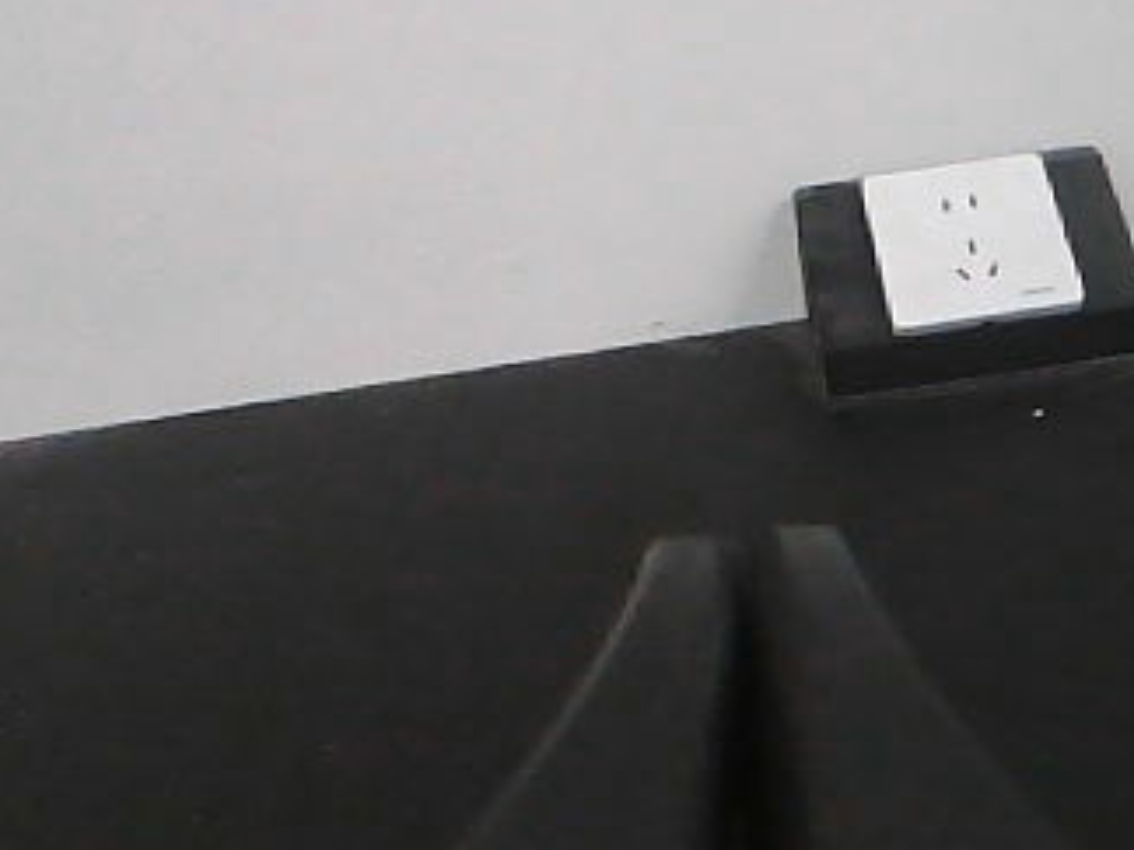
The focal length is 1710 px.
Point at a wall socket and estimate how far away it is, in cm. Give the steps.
Location: (971, 239)
Opposite edges: (875, 258), (1065, 228)
Size in the image = sqrt((1065 - 875)^2 + (258 - 228)^2) = 192 px
Real size: about 8.7 cm
Depth = focal length * real size / size in the image = 1710 * 8.7 / 192 = 77.5 cm
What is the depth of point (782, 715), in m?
0.096
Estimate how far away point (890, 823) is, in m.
0.079
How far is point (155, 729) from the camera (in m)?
0.581
